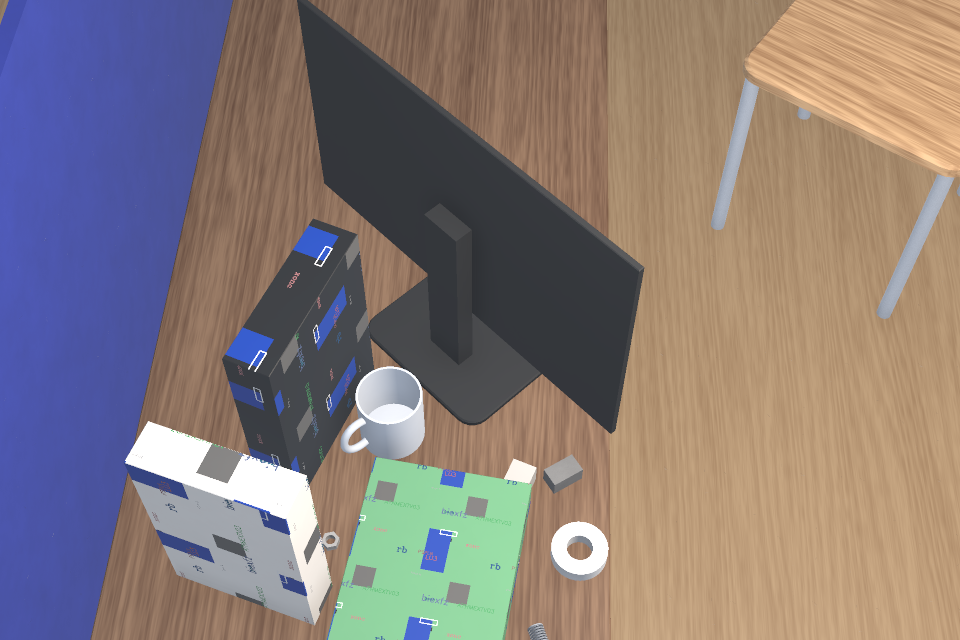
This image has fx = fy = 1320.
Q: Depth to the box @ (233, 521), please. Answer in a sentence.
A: Its depth is about 1.37 metres.
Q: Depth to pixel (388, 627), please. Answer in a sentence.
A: The camera is 1.50 metres from pixel (388, 627).
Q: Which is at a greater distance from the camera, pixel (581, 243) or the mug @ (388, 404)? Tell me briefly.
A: The mug @ (388, 404), I'd say.
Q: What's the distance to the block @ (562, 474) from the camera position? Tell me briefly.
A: 1.64 metres, roughly.
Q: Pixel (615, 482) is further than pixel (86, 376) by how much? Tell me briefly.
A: By about 0.69 metres.
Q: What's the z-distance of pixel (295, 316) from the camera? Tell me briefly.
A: Approximately 1.44 metres.
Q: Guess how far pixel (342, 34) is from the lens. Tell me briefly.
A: 1.49 metres or so.
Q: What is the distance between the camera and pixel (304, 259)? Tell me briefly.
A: 1.48 metres.
